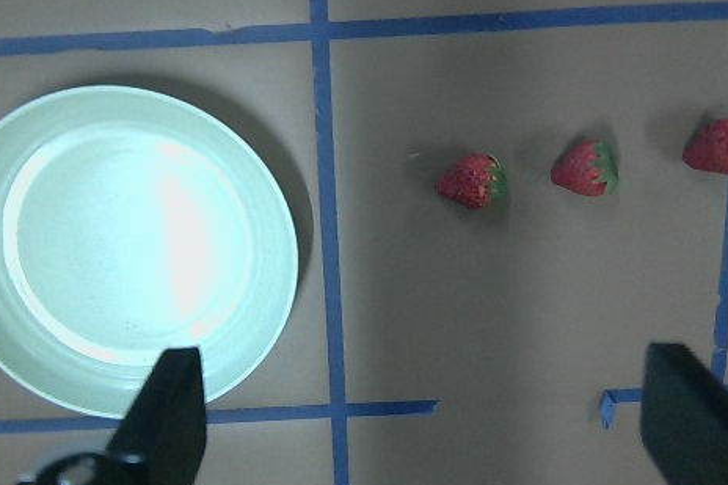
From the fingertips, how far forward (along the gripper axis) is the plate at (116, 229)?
The plate at (116, 229) is 25.9 centimeters ahead.
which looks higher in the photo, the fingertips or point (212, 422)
The fingertips are higher in the photo.
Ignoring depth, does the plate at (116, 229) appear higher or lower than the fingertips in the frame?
The plate at (116, 229) is higher in the frame.
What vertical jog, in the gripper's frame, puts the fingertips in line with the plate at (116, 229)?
It's 3.8 centimeters down in the gripper's frame.
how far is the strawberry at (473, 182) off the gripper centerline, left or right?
About 4.0 centimeters to the right, I think.
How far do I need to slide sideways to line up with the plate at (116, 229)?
Something like 16.2 centimeters to the left.
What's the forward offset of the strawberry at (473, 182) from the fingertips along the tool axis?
Estimated 24.3 centimeters.
